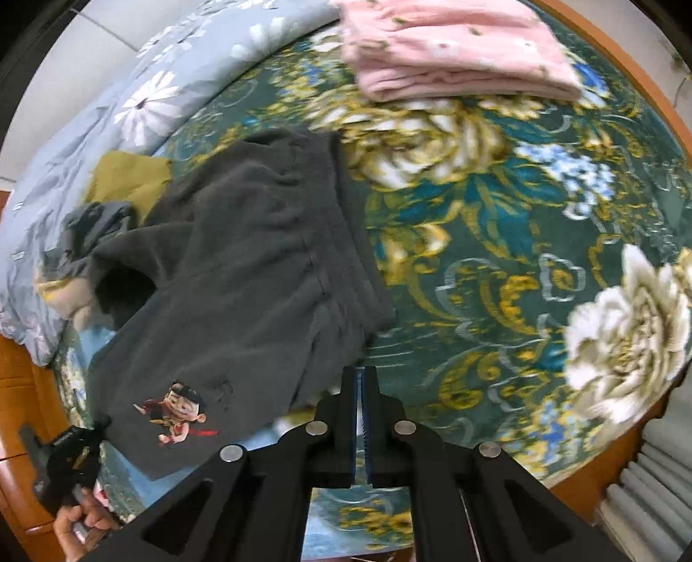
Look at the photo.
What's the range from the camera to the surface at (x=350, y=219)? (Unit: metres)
0.285 m.
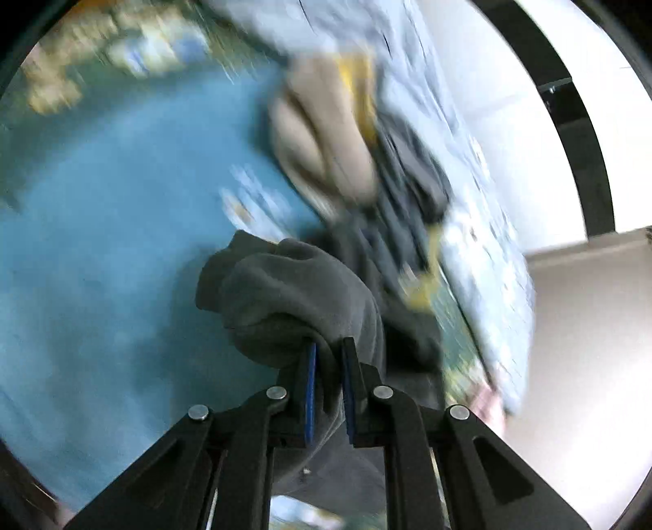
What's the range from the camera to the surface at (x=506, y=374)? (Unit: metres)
0.601 m.
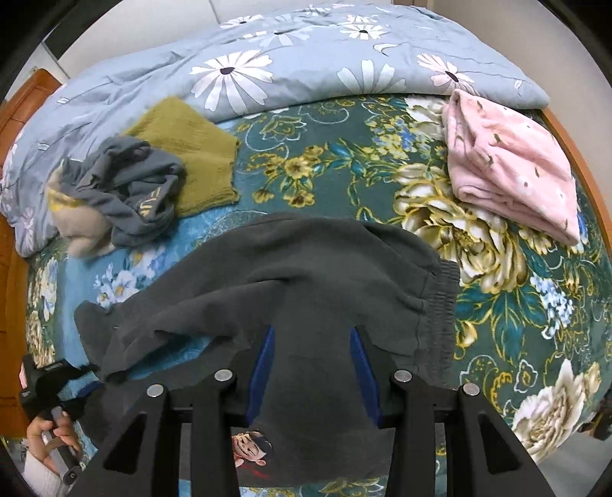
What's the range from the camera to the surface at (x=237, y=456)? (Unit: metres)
0.234 m.
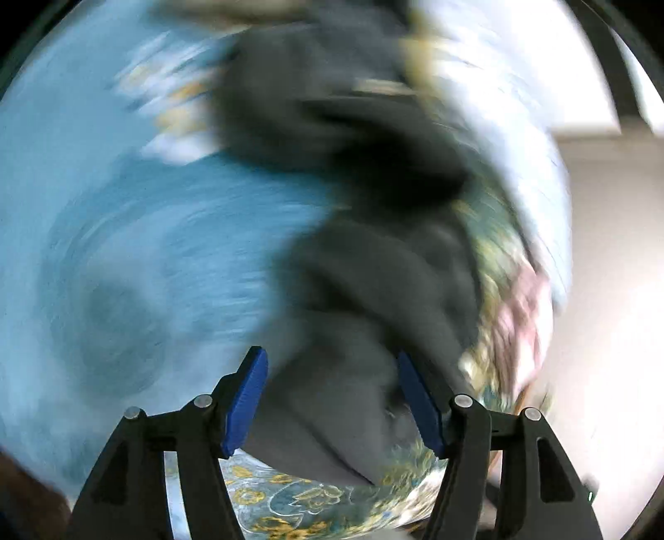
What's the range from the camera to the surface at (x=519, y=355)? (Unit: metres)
0.397 m.
